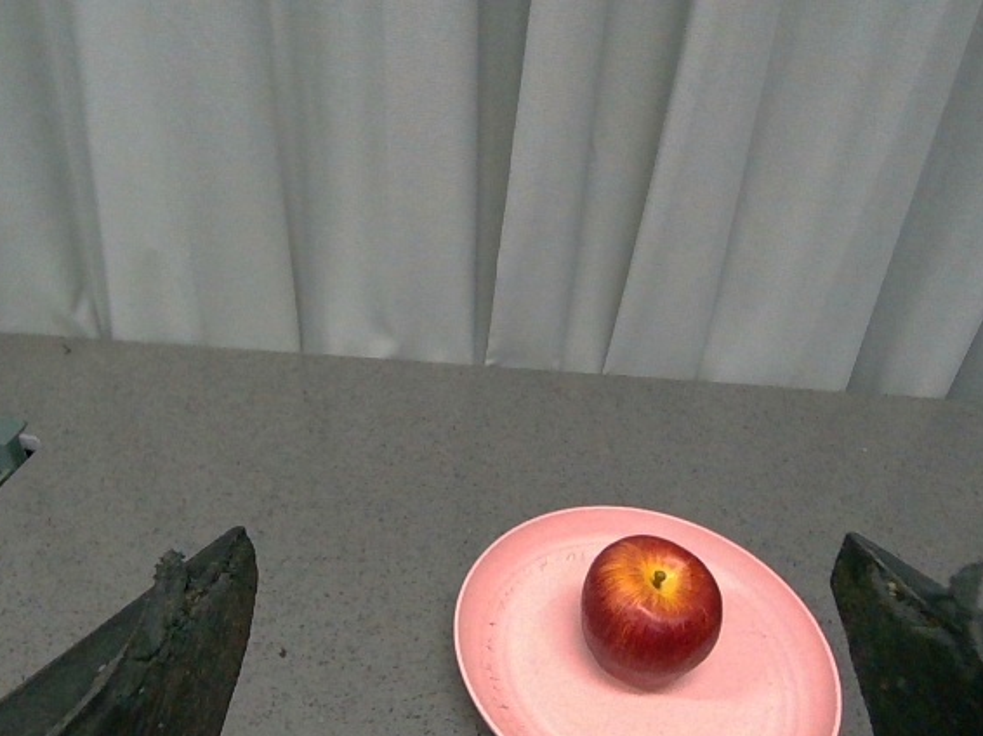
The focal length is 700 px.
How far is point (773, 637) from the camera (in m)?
0.43
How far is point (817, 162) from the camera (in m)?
0.62
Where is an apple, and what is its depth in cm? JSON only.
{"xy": [652, 599], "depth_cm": 37.8}
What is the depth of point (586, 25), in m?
0.56
